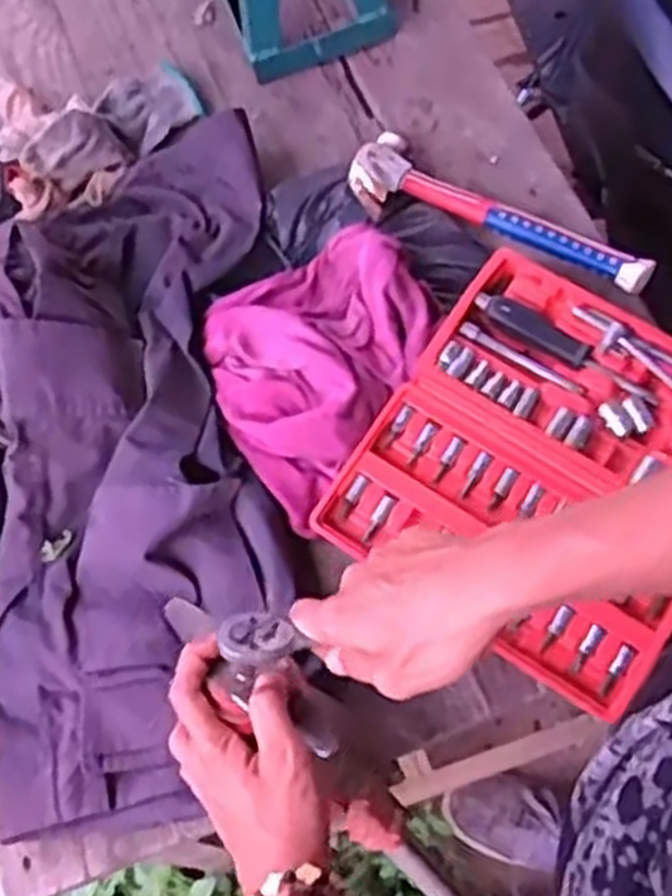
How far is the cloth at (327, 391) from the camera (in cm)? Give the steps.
Opposite edges: (213, 302), (326, 492)
True span ≈ 16.2 cm
Span in pixels = √((326 - 213)² + (492 - 302)²) = 221 px
Focal length ≈ 1000 px
Distance = focal length · true span / span in pixels = 1000 · 16.2 / 221 = 73.3 cm
